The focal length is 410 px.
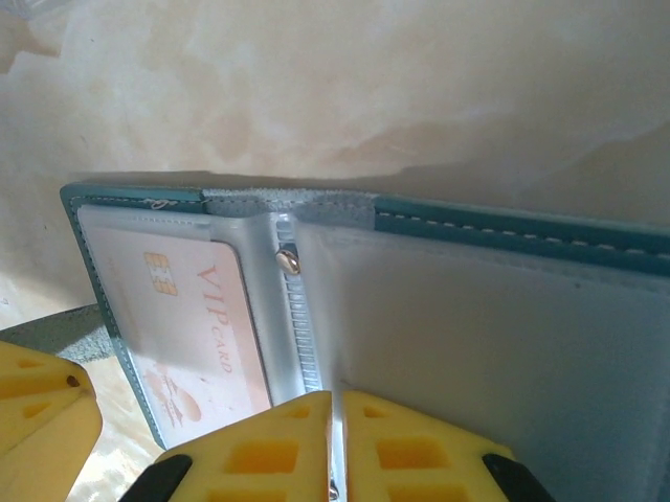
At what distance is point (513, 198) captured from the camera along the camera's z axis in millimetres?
66

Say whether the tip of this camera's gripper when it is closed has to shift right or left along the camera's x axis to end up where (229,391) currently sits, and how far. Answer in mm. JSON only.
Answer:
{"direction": "left", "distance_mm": 29}

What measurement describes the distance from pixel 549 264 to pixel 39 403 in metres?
0.116

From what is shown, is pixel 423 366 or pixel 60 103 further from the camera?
pixel 60 103

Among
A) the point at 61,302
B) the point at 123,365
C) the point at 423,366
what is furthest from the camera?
the point at 61,302

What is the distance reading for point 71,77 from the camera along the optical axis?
103 mm

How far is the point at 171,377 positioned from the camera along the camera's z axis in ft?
0.401

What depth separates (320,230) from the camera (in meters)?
0.079

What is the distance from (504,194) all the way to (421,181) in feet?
0.045

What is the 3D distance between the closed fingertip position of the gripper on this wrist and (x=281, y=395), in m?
0.016

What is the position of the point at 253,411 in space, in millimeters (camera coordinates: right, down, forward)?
(-21, 41, 107)

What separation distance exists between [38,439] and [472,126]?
0.112 meters

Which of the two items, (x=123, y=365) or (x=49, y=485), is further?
(x=123, y=365)

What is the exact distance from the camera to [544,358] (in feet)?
0.215

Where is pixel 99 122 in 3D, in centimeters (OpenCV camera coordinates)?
(-6.1, -3.4, 10.5)

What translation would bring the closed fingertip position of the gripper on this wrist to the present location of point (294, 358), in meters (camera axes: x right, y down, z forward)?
(-0.010, -0.011, 0.005)

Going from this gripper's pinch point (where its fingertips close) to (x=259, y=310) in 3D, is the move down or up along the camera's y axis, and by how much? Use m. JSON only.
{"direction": "up", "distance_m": 0.023}

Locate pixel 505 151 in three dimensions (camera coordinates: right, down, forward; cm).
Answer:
(2.6, -1.6, 6.4)

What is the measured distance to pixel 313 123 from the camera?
0.077 metres

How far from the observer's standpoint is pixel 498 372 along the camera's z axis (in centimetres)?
7.1

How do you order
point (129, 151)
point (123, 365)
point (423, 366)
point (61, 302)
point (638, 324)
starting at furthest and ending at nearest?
point (61, 302) > point (123, 365) > point (129, 151) > point (423, 366) > point (638, 324)

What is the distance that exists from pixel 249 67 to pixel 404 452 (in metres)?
0.076

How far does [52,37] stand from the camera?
0.100 metres

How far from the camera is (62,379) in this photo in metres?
0.112

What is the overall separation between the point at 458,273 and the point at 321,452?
36mm

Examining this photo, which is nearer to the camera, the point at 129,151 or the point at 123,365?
the point at 129,151

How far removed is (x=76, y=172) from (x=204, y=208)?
0.176 feet
